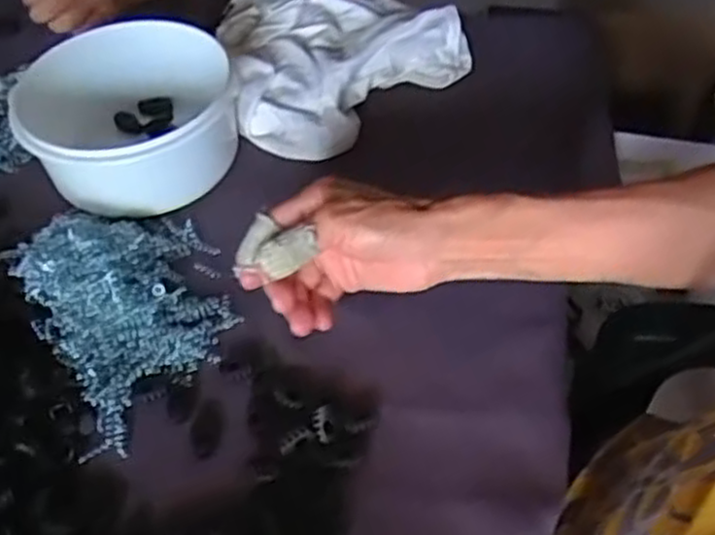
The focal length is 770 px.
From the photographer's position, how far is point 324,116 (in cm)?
61.6

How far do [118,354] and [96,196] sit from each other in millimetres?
130

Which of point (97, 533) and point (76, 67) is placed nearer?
point (97, 533)

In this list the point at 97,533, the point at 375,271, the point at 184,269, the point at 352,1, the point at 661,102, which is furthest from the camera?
the point at 661,102

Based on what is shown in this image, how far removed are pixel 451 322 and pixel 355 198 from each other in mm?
113

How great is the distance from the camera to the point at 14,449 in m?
0.429

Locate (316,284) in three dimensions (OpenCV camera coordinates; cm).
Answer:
(-2.6, 1.1, 49.3)

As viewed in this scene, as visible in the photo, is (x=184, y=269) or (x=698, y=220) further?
(x=184, y=269)

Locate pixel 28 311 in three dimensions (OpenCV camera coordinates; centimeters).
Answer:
(-21.2, 2.8, 49.5)

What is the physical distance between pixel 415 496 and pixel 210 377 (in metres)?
0.148

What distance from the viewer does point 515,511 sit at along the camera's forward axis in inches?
16.41

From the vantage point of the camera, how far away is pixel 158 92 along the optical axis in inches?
25.88

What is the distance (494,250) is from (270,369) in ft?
0.519

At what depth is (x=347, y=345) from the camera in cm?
49.7

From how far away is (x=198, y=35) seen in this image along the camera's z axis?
1.983ft

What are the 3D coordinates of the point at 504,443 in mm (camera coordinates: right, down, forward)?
(84, 101, 443)

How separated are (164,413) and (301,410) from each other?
0.277ft

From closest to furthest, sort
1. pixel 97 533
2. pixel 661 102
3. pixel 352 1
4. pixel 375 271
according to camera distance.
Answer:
pixel 97 533, pixel 375 271, pixel 352 1, pixel 661 102

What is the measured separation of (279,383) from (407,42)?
0.333 meters

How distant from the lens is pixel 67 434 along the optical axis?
1.459 feet

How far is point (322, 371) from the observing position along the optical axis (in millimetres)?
490

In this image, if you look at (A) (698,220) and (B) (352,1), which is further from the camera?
(B) (352,1)

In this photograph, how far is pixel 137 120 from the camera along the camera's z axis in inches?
25.51
